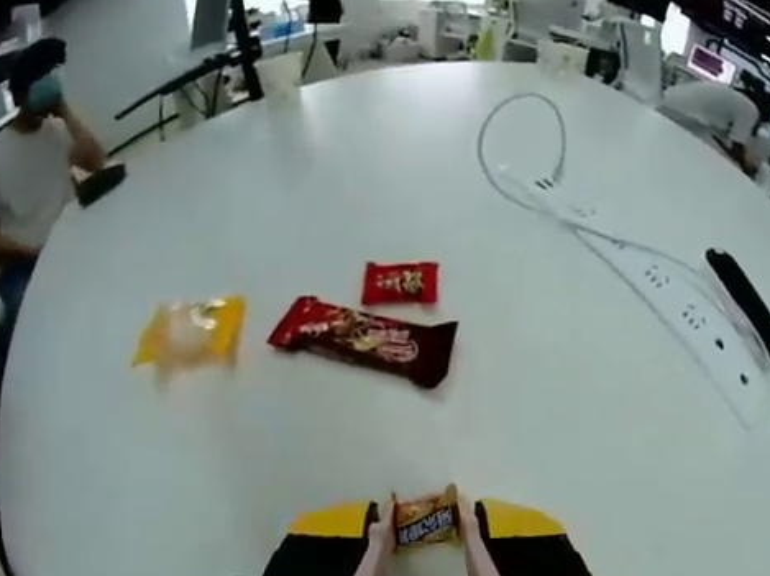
### If a vertical line is drawn on the image halfway between the yellow crinkled packet at (191, 330) and the small red square packet at (399, 283), is the small red square packet at (399, 283) to its right or left?
right

### Should the photographer's focus distance for the small orange-and-brown wrapped candy at (426, 519) be set nearer or farther compared with that for the small red square packet at (399, 283)?
nearer

### In a pixel editor, which arrow, left or right, would you hold to drag a marker placed on the yellow crinkled packet at (191, 330) over to the small red square packet at (399, 283)?
right

